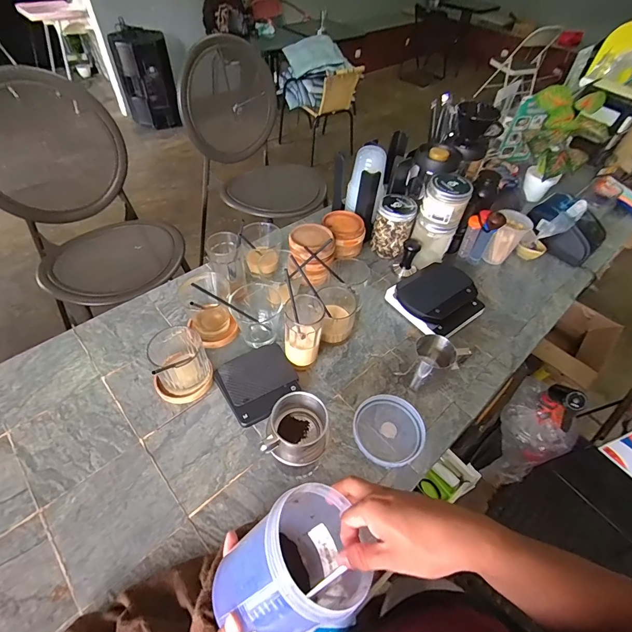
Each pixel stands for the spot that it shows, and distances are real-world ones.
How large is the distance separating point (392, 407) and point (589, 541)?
1.423 m

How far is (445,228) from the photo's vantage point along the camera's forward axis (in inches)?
30.80

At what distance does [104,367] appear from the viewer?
65.9 centimetres

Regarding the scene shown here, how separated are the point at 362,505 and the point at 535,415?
1202mm

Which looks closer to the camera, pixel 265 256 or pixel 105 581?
pixel 105 581

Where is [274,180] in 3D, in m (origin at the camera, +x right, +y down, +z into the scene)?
(-0.204, -0.664, 1.735)

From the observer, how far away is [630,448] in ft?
3.668

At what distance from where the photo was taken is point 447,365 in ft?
2.164

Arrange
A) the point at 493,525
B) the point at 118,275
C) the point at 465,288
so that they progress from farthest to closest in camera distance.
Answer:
the point at 118,275, the point at 465,288, the point at 493,525

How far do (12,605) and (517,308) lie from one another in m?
0.997

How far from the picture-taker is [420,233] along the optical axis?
84.4cm

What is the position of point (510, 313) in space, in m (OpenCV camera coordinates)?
(0.441, -0.005, 0.805)

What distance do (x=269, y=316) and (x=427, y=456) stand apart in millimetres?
381

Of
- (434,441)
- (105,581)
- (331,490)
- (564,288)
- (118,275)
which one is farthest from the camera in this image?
(118,275)

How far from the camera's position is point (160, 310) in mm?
752

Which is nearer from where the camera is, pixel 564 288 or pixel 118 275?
pixel 564 288

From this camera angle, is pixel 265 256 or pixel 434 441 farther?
pixel 265 256

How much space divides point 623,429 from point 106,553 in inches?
56.62

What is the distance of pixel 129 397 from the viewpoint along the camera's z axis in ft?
2.040

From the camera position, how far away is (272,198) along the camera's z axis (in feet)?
5.797

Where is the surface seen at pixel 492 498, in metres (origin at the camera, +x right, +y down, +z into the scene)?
(0.739, 0.763, 1.483)

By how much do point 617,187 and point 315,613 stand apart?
1.395m

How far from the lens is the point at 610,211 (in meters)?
1.050
